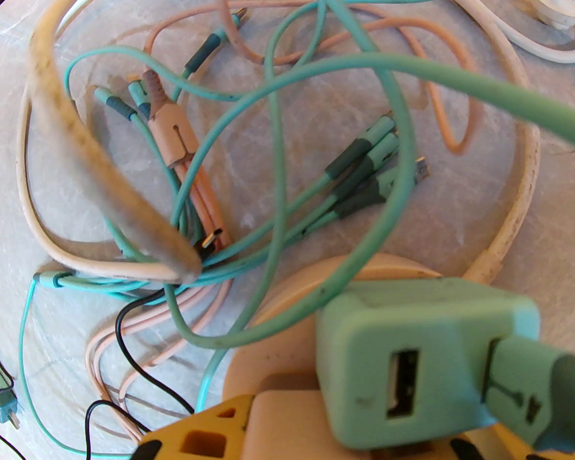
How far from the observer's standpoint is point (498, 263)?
0.369 feet

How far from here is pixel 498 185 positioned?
0.112 m

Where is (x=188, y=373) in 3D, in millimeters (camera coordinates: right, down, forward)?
(-47, 68, 140)

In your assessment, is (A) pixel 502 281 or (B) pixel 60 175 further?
(B) pixel 60 175

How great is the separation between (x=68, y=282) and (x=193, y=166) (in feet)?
0.304

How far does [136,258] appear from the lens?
5.03 inches

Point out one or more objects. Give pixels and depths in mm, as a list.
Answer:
- cream block (287, 436): 55 mm

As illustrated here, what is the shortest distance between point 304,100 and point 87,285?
0.130m

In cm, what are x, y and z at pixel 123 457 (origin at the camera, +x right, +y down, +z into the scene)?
(-11.0, 14.7, 15.3)

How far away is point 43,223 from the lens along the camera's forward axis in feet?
0.506

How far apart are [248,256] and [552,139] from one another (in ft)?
0.474

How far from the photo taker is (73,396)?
160 mm

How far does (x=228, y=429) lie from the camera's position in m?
0.066

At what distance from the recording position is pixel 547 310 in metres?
0.109

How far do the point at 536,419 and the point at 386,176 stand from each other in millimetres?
95

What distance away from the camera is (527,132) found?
0.353 ft

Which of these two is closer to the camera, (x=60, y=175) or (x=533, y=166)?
(x=533, y=166)
